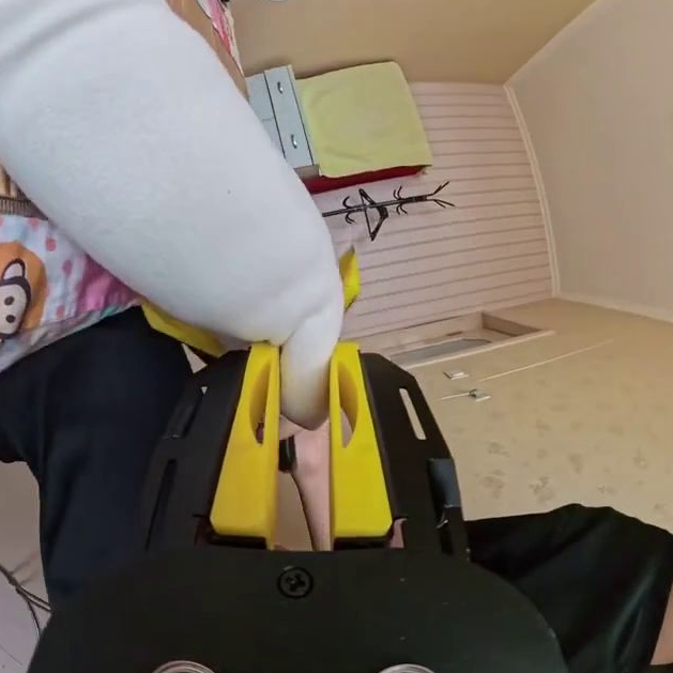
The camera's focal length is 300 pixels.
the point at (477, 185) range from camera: 2.51 m
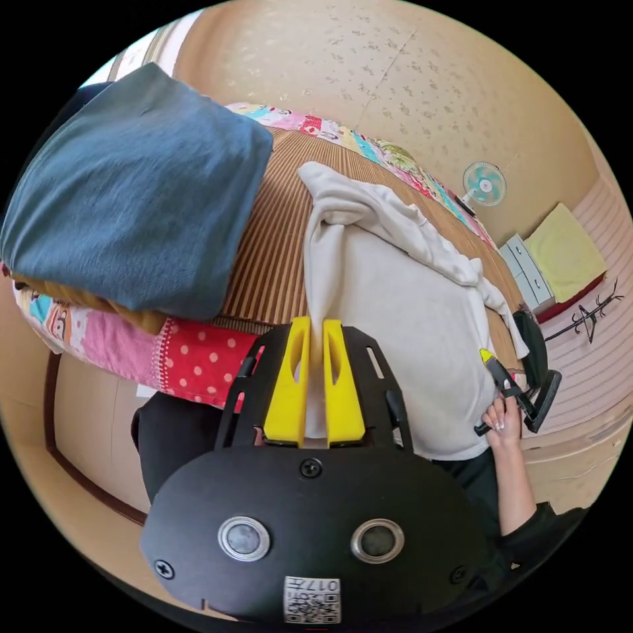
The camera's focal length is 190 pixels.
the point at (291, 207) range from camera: 0.28 m
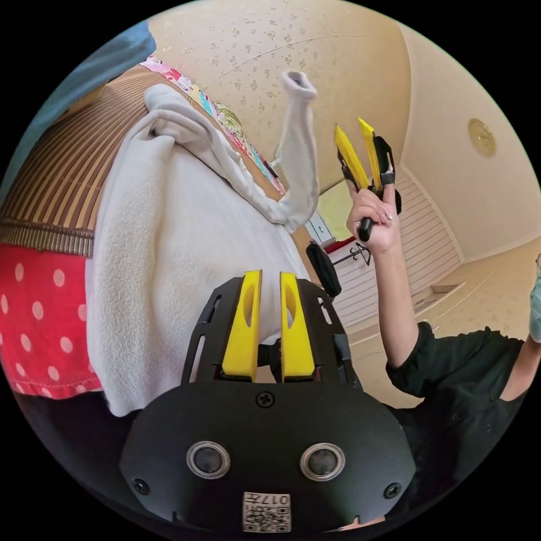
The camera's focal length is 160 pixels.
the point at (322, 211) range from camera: 2.56 m
